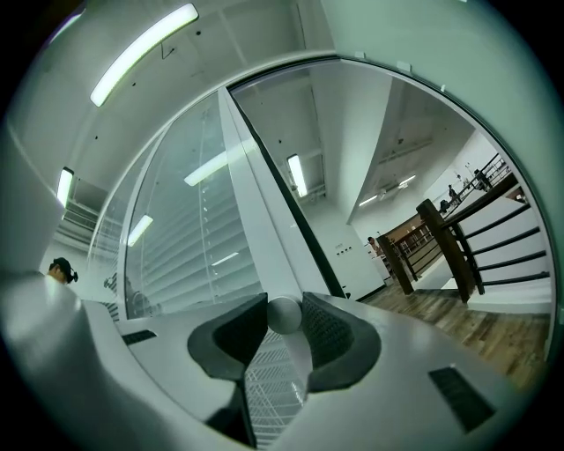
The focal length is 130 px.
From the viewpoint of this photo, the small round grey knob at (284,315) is 4.1 inches away.
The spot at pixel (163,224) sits 8.5 inches from the camera.
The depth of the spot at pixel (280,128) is 84.3 inches.
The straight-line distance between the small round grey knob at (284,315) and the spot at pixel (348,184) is 116.1 inches.
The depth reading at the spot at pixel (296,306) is 4.1 inches.
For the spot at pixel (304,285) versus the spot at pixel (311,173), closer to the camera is the spot at pixel (304,285).
